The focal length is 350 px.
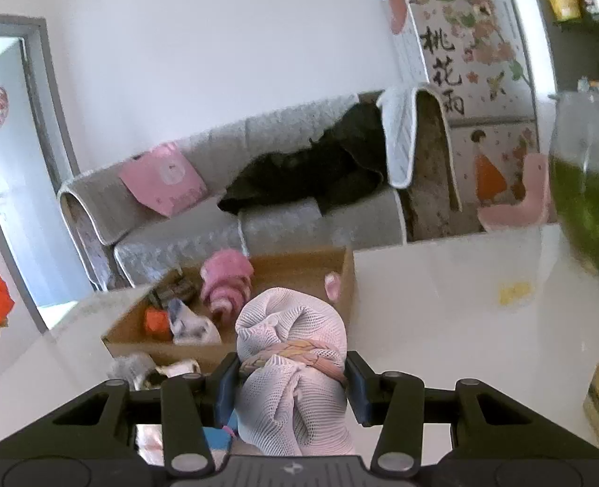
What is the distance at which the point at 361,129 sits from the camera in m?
1.256

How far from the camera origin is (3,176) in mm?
1781

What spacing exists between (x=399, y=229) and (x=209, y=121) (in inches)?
47.30

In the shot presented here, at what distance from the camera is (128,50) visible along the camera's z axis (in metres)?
1.638

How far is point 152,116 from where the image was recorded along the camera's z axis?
1792 millimetres

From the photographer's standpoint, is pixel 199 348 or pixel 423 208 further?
pixel 423 208

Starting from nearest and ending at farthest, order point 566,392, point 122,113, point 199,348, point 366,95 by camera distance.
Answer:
point 566,392
point 199,348
point 366,95
point 122,113

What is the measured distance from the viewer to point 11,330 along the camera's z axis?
1.215m

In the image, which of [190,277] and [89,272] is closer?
[190,277]

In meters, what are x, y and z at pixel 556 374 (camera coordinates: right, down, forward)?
(0.249, 0.117, 0.250)

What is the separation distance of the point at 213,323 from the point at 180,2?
6.277ft

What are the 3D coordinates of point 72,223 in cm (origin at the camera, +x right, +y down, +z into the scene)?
(-103.0, -11.4, 134.8)

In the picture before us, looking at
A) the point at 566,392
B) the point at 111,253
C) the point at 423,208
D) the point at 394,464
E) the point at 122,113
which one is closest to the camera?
the point at 394,464

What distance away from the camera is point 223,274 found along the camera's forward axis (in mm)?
467

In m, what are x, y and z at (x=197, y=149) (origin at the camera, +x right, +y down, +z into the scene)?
(-0.528, -0.498, 1.733)

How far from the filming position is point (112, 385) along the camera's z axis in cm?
7.9

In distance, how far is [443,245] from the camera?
0.556m

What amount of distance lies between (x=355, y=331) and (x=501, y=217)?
107.0 cm

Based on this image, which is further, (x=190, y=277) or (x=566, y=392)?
(x=190, y=277)

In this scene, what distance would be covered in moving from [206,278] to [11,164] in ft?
7.639

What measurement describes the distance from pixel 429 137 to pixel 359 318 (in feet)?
2.877

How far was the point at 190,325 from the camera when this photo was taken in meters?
0.398

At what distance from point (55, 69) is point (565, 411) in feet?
8.692
